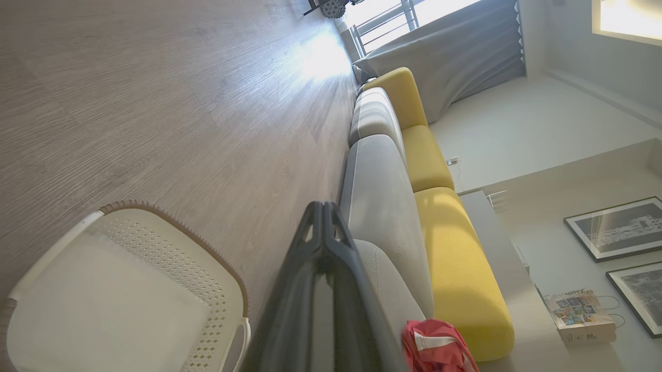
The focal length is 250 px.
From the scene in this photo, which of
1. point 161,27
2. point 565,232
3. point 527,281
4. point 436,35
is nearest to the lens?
point 161,27

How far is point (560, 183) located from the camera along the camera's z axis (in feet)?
6.809

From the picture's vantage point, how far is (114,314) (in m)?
0.349

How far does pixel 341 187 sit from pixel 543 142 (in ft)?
6.836

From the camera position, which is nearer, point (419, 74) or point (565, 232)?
point (565, 232)

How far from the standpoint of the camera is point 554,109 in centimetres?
256.1

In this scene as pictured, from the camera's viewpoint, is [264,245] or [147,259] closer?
[147,259]

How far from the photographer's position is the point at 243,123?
85.5 cm

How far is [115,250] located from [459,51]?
12.700 feet

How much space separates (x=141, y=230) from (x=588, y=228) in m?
2.621

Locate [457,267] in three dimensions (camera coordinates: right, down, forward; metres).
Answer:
(0.702, 0.486, 1.365)

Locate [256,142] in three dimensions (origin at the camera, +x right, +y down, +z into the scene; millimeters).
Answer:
(-254, -127, 889)

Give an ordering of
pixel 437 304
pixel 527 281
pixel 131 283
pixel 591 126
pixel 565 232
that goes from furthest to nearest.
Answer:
1. pixel 591 126
2. pixel 565 232
3. pixel 527 281
4. pixel 437 304
5. pixel 131 283

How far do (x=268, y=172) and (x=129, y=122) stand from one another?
443mm

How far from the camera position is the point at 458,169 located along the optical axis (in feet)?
8.094

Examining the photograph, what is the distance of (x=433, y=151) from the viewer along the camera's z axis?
234.3cm

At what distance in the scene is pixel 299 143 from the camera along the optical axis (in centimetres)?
119.9

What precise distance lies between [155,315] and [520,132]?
3153 millimetres

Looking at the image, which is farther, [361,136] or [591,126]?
[591,126]

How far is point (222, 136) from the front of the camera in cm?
74.8

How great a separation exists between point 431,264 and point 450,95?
275.6 centimetres

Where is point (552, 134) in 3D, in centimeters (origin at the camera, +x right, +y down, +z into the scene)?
(211.1, -42.0, 230.2)

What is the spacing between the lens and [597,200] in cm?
190.0
